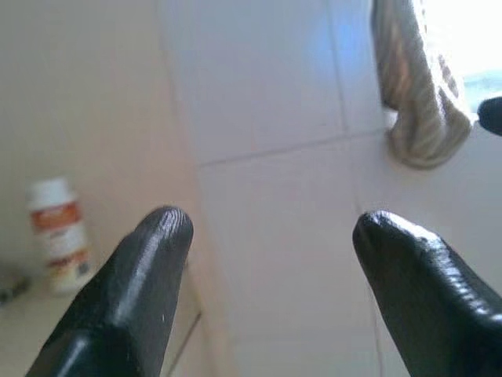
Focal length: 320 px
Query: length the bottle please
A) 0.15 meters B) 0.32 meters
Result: A)
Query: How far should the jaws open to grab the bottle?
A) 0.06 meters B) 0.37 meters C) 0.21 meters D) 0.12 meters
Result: A)
